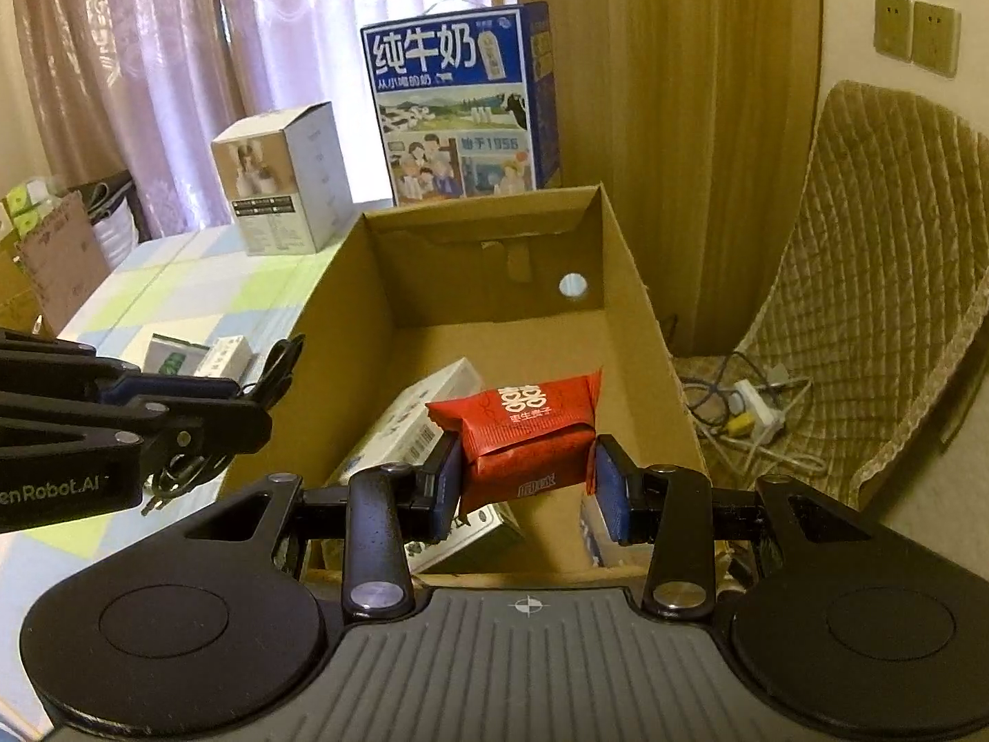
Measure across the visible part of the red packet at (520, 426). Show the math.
Physical span: about 3.0 cm
Edge pixels: (513, 386), (532, 494)
Apparent span = sqrt((532 - 513)^2 + (494 - 386)^2) = 110 px
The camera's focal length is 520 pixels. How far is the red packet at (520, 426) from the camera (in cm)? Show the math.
Depth = focal length * physical span / apparent span = 520 * 3.0 / 110 = 14.2 cm
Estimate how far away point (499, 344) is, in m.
0.467
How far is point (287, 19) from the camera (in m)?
1.224
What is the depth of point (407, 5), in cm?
124.0
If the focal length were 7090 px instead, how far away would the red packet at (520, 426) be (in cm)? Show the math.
Depth = focal length * physical span / apparent span = 7090 * 3.0 / 110 = 193.4 cm
